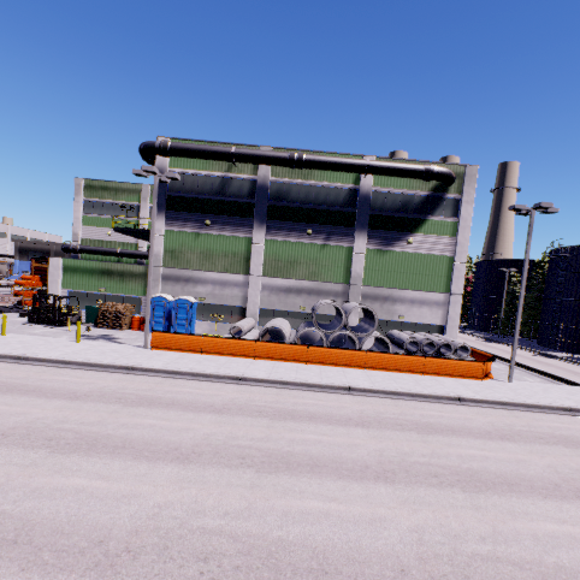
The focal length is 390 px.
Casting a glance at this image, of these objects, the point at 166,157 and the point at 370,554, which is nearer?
the point at 370,554

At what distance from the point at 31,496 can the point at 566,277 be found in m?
52.9

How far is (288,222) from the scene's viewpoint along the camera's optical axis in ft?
102

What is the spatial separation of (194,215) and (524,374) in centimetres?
2761

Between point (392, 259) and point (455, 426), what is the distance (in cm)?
1867

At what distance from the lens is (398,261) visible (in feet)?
100

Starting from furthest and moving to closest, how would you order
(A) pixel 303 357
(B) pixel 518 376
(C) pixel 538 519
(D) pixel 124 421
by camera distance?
(B) pixel 518 376 → (A) pixel 303 357 → (D) pixel 124 421 → (C) pixel 538 519

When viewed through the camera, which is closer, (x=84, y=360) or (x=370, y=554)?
(x=370, y=554)

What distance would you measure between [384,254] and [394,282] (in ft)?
7.64

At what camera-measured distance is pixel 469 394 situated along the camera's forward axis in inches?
698

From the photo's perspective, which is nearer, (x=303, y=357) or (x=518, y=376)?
(x=303, y=357)

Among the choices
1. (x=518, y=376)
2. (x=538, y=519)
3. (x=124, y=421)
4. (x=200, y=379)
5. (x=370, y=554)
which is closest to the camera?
(x=370, y=554)

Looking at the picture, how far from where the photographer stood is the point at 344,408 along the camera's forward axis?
1469cm

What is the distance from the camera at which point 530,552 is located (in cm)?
667

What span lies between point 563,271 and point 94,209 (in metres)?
56.5

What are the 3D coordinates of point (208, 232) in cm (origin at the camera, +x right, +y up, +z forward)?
(-641, 447, 3121)

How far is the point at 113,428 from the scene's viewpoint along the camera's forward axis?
10.9m

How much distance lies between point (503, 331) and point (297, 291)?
1705 inches

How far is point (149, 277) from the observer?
72.6 feet

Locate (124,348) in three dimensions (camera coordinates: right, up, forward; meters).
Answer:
(-9.27, -3.31, 21.72)

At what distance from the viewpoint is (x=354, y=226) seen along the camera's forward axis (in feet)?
101

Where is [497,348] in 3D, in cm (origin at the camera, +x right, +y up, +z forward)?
(2294, -646, 4148)

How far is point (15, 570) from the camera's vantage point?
214 inches
